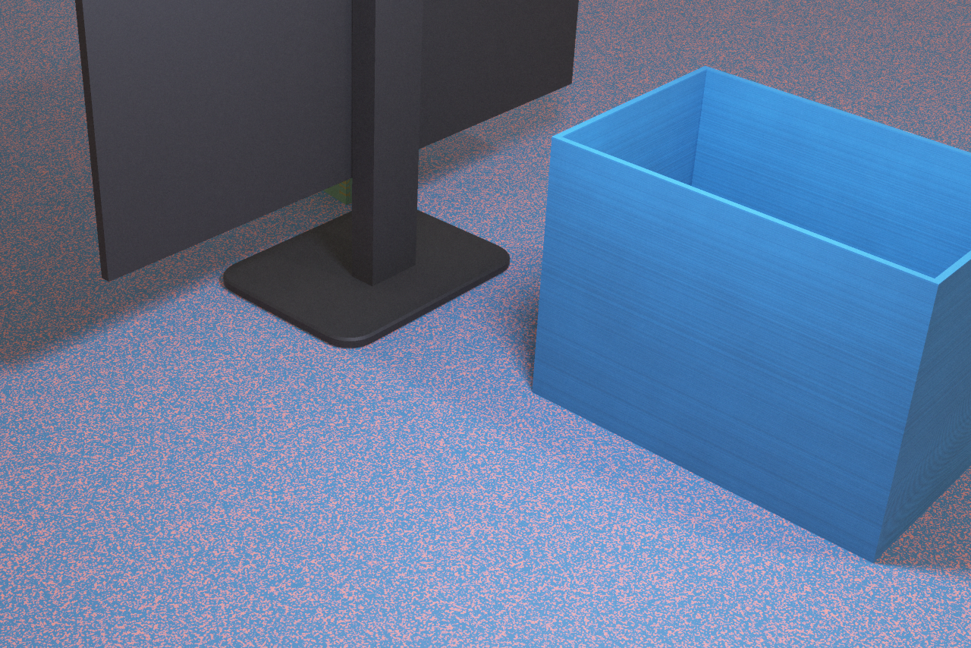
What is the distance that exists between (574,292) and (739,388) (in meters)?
0.147

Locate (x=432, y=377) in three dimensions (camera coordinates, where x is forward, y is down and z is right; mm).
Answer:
(1201, 43, -43)

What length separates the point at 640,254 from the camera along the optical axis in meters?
1.063

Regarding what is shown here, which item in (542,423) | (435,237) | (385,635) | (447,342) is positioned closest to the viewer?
(385,635)

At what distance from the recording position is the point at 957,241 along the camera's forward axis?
3.658 feet

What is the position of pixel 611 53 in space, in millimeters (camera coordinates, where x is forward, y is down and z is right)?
(1835, -330, 154)

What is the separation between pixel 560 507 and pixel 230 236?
48.0cm

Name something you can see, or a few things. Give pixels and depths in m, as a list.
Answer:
- monitor [302,126]: 1.196 m

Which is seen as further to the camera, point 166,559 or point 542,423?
point 542,423

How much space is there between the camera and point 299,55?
1164 millimetres

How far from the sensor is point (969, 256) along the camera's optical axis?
3.112 ft

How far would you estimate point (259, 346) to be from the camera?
122.8 centimetres

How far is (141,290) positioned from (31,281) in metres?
0.096

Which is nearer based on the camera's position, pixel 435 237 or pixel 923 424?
pixel 923 424

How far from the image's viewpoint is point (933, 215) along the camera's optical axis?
3.675 feet

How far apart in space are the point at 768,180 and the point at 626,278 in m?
0.195

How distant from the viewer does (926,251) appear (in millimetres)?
1135

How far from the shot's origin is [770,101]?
117.6 cm
